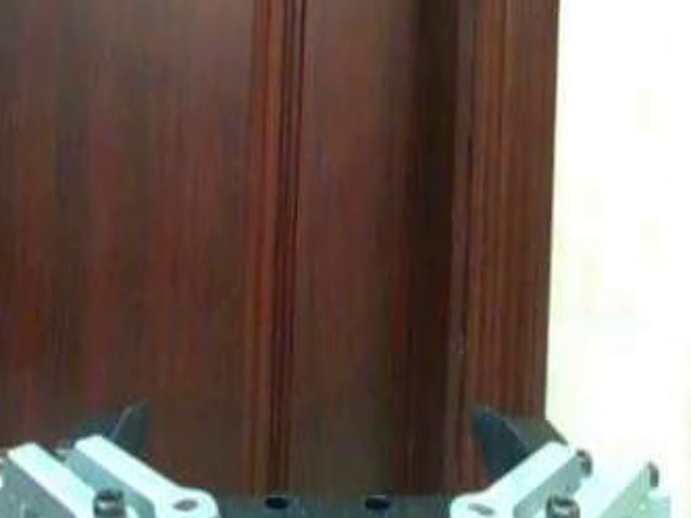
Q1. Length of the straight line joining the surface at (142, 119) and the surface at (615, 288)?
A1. Just about 424 millimetres.

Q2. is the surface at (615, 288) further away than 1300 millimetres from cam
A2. nope

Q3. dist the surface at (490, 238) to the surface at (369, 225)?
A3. Around 133 millimetres, point to point.

